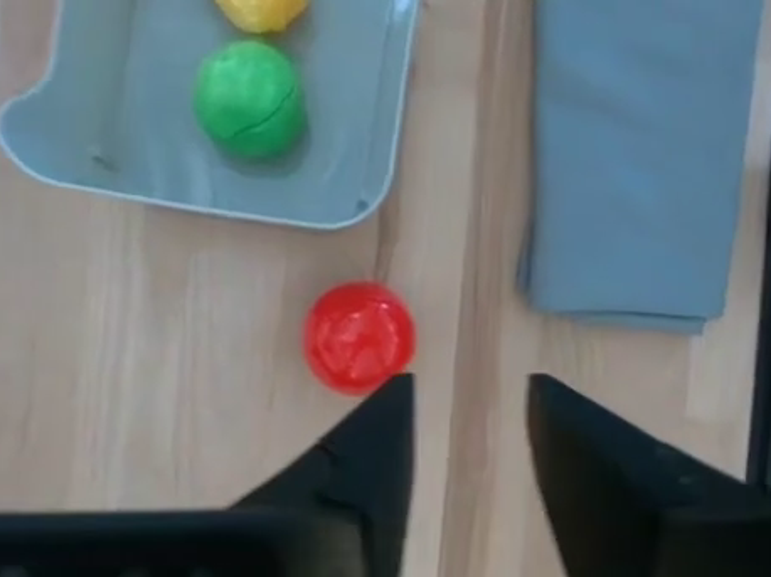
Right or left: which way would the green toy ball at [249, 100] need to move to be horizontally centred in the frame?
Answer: Right.
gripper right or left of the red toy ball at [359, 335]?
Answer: Right.
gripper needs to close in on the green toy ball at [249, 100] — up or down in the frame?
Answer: Up.
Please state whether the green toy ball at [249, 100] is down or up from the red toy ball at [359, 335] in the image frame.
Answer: Up.
